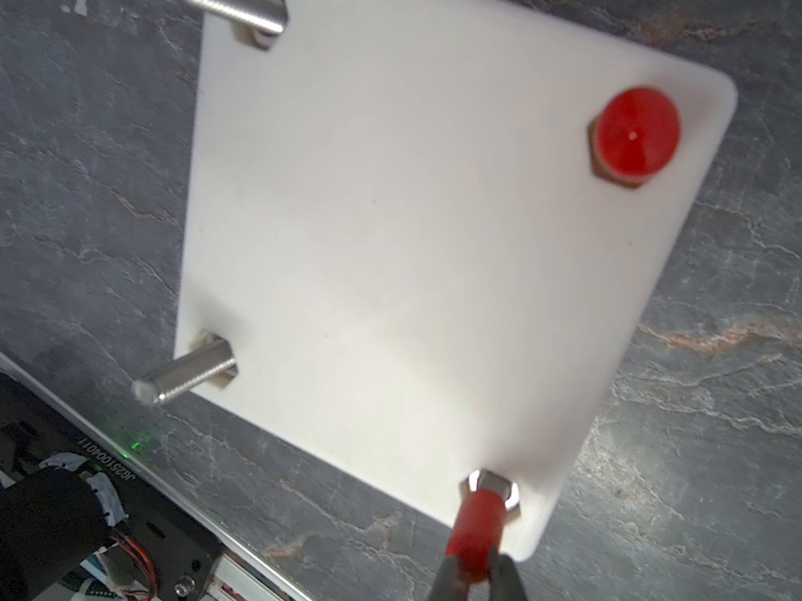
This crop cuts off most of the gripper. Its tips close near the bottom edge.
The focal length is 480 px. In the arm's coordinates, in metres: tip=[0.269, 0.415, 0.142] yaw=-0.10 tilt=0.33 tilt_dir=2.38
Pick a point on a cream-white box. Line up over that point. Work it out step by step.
Cream-white box: pixel (413, 231)
Going straight down, the gripper lands at: (497, 518)
Gap right in the image ~ -0.019 m
Gap up in the image ~ 0.063 m
Image right, in the arm's axes = (cos(yaw), sin(yaw)) = (cos(-0.10), sin(-0.10)) = (0.995, -0.100)
Image up, in the arm's axes = (-sin(yaw), cos(yaw)) = (0.100, 0.995)
Move = gap right * image right + gap up * image up = -0.019 * (0.995, -0.100) + 0.063 * (0.100, 0.995) = (-0.013, 0.065) m
Goal = tip + move = (0.269, 0.415) + (-0.013, 0.065) = (0.256, 0.480) m
Length of the move = sqrt((-0.013)**2 + 0.065**2) = 0.066 m
Lined up before moving (within 0.02 m)? 0.066 >= 0.02, so no
